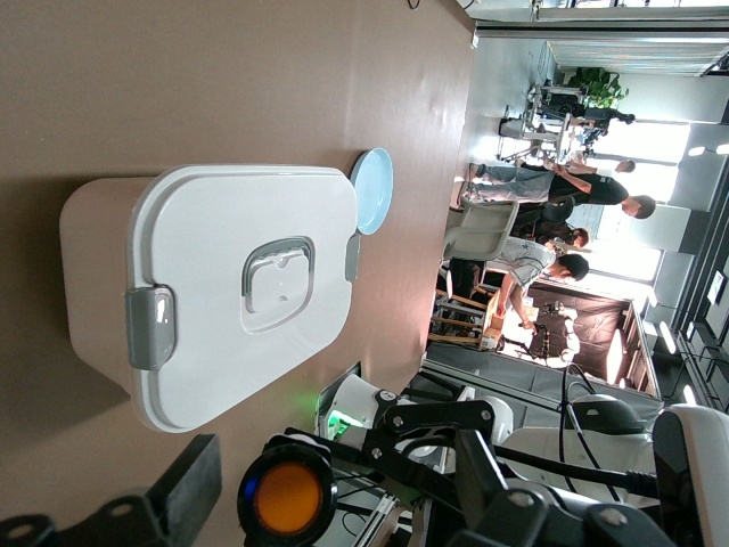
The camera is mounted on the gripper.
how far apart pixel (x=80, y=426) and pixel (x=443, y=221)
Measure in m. roughly 1.245 meters
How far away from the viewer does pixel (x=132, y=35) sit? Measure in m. roughly 0.423 meters
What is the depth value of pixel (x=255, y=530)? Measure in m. roughly 0.164 meters
